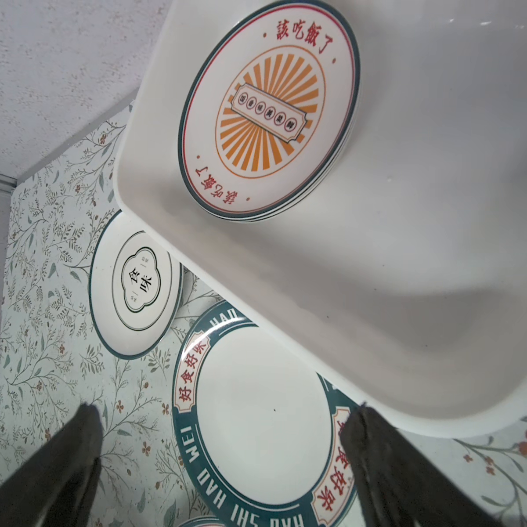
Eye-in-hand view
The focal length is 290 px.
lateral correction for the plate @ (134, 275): Left
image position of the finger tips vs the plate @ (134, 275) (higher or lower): Lower
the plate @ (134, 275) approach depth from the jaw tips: 27.2 cm
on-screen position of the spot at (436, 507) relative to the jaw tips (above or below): Below
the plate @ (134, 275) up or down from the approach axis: Down
